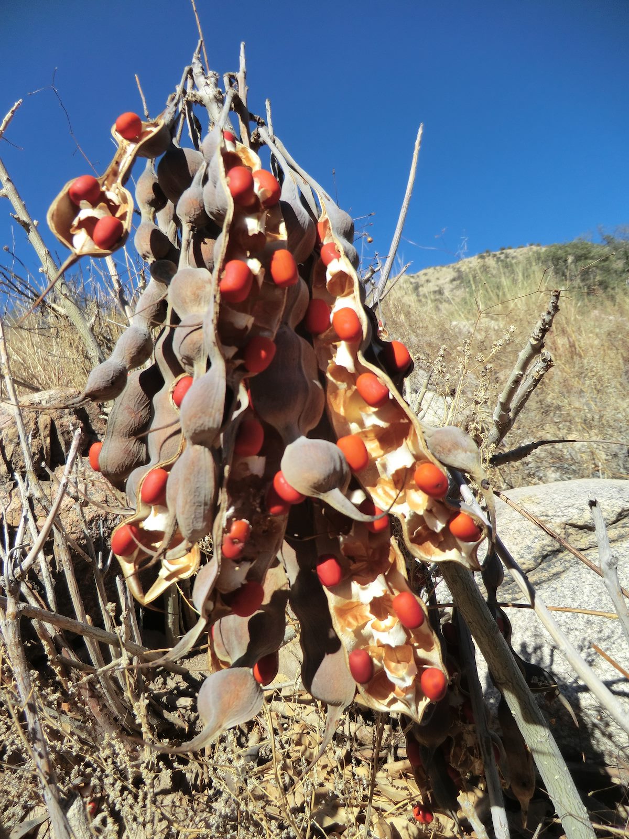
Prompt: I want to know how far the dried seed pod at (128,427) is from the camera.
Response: 251 mm, roughly.

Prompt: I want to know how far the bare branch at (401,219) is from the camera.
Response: 383 mm, roughly.

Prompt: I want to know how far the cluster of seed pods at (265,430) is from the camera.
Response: 241 mm, roughly.

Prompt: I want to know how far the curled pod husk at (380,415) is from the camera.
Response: 255 mm, roughly.

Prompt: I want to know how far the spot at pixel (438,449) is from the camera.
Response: 246 mm, roughly.

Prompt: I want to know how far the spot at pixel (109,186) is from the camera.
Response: 247 mm, roughly.

